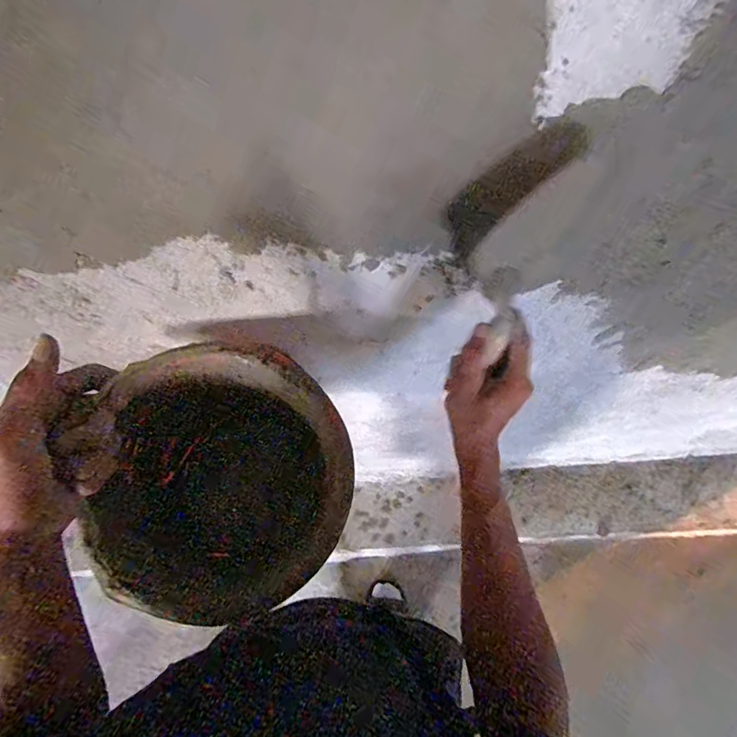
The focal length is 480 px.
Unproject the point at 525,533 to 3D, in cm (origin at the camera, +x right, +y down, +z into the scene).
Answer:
(42.9, 45.3, 131.4)

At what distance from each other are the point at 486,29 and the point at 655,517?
56.40 inches

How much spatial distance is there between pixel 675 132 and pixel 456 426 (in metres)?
0.297

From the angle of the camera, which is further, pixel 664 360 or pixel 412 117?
pixel 664 360

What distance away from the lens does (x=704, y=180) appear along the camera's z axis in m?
0.404

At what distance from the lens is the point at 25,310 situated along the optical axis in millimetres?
518

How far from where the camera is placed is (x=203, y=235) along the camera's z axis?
0.439 meters

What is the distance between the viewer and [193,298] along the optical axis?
517mm

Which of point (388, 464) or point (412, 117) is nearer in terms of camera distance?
point (412, 117)

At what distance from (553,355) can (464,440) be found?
1.006 feet

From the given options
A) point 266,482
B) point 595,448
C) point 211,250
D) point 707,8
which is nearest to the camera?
point 707,8

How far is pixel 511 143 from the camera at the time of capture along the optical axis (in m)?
0.359

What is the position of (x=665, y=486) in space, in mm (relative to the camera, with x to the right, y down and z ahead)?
(854, 340, 1377)

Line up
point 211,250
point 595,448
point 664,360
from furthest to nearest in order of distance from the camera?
point 595,448, point 664,360, point 211,250

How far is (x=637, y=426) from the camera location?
1.077 m

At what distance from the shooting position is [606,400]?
90.9cm

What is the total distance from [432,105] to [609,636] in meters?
1.517

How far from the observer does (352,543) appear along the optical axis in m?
1.329

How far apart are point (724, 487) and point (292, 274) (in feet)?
4.705

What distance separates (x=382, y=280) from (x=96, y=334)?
344mm

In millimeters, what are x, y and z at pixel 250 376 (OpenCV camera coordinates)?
(-131, 8, 531)

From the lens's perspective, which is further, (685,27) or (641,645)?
(641,645)

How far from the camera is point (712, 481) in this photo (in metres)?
1.356
